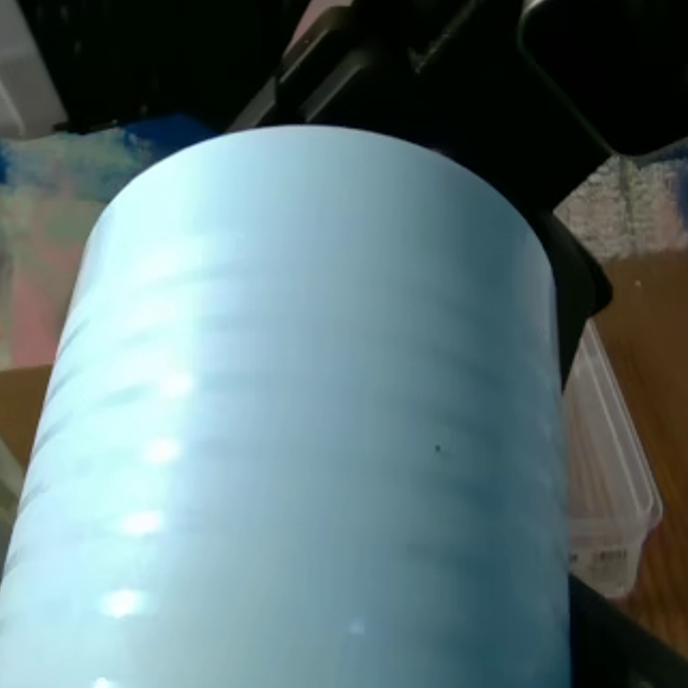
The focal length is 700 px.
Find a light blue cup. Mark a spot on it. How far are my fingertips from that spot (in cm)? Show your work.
Where the fingertips would meet: pixel (287, 633), depth: about 9.5 cm
Light blue cup: pixel (283, 605), depth: about 6.4 cm
Forward = object depth - fingertip depth = 6.4 - 9.5 = -3.1 cm
Right of the fingertips: about 0.0 cm
Down from the fingertips: about -1.4 cm
Straight-line distance = sqrt(forward^2 + right^2 + down^2) = sqrt((-3.1)^2 + 0.0^2 + (-1.4)^2) = 3.4 cm
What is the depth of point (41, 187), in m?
0.919
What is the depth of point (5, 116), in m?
0.218
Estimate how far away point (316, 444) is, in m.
0.070
